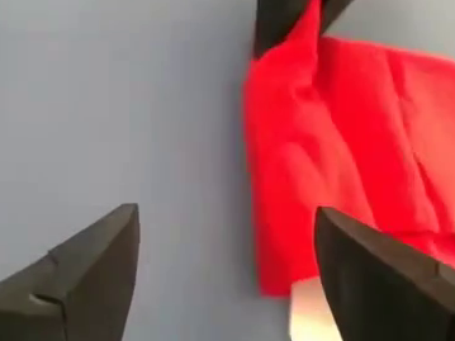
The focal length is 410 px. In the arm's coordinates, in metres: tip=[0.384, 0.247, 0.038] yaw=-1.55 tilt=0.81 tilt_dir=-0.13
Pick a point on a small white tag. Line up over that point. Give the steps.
Small white tag: pixel (317, 318)
Where the gripper would land: (201, 252)
Gap right in the image ≈ 0.044 m
Gap up in the image ≈ -0.023 m
Image right, in the arm's axes = (cos(yaw), sin(yaw)) = (cos(-1.55), sin(-1.55)) = (0.021, -1.000)
Image up, in the arm's axes = (-sin(yaw), cos(yaw)) = (1.000, 0.021)
Move = gap right × image right + gap up × image up = 0.044 × (0.021, -1.000) + (-0.023) × (1.000, 0.021) = (-0.022, -0.044) m
New position = tip + move = (0.384, 0.247) + (-0.022, -0.044) = (0.362, 0.203) m
Length of the move = √((-0.022)² + (-0.044)²) = 0.049 m
Lined up before moving (within 0.02 m)? 0.049 ≥ 0.02, so no
